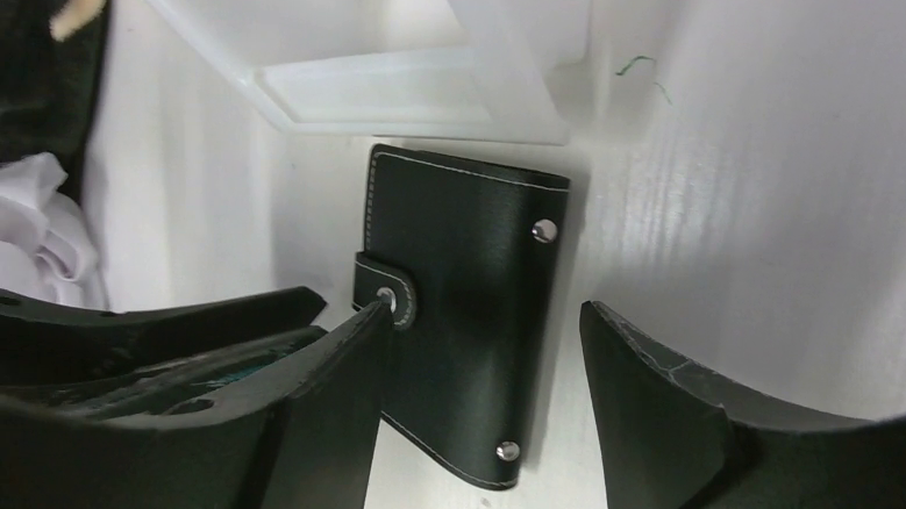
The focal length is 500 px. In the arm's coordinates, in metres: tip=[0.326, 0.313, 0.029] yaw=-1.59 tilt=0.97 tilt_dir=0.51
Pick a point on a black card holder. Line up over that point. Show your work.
Black card holder: at (463, 217)
Spot straight below the gripper: (495, 307)
Gap right in the picture ≈ -0.013 m
Gap up in the picture ≈ 0.027 m
Picture right, in the arm's axes = (cos(yaw), sin(yaw)) = (cos(-1.59), sin(-1.59)) = (-0.019, -1.000)
Picture up, in the arm's axes = (-sin(yaw), cos(yaw)) = (1.000, -0.019)
Move = gap right · picture right + gap up · picture up = -0.013 · (-0.019, -1.000) + 0.027 · (1.000, -0.019) = (0.027, 0.012) m
Target = tip + move = (0.326, 0.313) + (0.027, 0.012) = (0.353, 0.325) m
Length of the move = √(0.027² + 0.012²) = 0.030 m
Lined up before moving (within 0.02 m)? 0.030 ≥ 0.02, so no
